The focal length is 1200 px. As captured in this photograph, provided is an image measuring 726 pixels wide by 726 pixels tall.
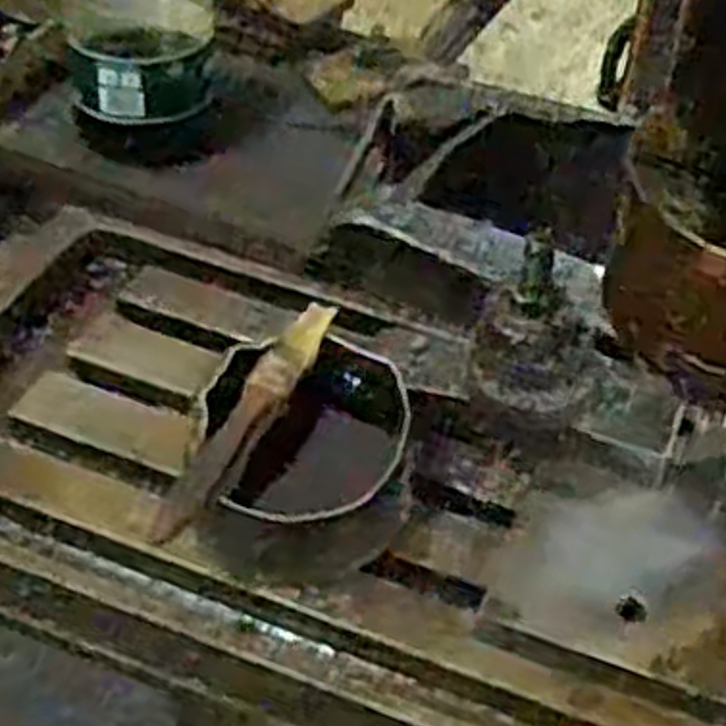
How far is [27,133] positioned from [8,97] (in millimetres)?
56

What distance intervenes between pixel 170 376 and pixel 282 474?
0.130m

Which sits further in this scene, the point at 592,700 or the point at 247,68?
the point at 247,68

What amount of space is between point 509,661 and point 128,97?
1097mm

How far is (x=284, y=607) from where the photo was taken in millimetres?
567

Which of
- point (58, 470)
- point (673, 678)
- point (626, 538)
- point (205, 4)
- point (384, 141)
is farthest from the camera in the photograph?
point (205, 4)

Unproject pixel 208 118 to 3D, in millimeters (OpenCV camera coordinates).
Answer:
(-199, -318, 1560)

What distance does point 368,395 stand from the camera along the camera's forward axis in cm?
62.4

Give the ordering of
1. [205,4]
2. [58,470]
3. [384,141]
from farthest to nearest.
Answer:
[205,4] → [384,141] → [58,470]

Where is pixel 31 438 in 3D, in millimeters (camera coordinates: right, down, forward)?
(-171, 38, 645)

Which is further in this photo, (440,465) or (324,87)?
(324,87)

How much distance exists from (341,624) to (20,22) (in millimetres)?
1323

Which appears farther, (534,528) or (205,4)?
(205,4)

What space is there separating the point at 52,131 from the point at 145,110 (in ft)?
0.942

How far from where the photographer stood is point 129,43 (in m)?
1.504

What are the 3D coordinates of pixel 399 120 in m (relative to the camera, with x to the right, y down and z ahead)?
(0.027, -0.177, 0.866)

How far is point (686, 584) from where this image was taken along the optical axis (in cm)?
55.0

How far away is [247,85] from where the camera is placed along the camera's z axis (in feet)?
5.147

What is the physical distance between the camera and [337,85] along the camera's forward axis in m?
1.609

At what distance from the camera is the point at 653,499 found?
23.18 inches

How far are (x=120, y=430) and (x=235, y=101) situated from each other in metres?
0.974

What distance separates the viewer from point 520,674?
53.7cm

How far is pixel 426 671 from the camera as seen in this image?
54.9 centimetres
